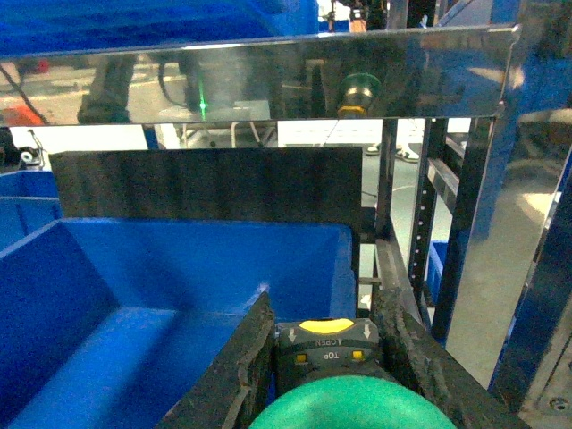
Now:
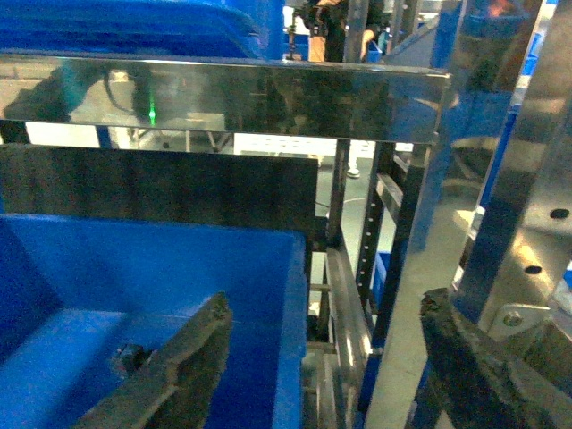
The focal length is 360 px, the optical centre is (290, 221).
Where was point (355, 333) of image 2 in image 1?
hidden
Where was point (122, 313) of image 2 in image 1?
[174, 311]
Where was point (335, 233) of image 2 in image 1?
[384, 224]
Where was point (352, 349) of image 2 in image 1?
hidden
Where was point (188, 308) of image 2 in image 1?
[236, 305]
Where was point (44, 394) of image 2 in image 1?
[106, 389]
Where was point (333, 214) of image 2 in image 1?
[382, 203]
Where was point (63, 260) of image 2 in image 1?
[117, 261]
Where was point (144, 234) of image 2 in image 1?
[190, 233]
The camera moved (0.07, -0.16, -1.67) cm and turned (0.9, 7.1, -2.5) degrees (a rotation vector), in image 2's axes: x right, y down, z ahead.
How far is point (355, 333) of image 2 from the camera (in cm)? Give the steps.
Same point in image 1: hidden, so can't triangulate
Depth ≈ 58.6 cm
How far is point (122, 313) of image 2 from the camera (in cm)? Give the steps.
Same point in image 1: (174, 311)
Lens distortion: small
Corrected for the turn = (174, 311) rotated by (-0.9, -7.1, 2.5) degrees = (118, 315)
Parallax in x = 118 − 122 = -4 px, too small to triangulate
Depth ≈ 58.4 cm
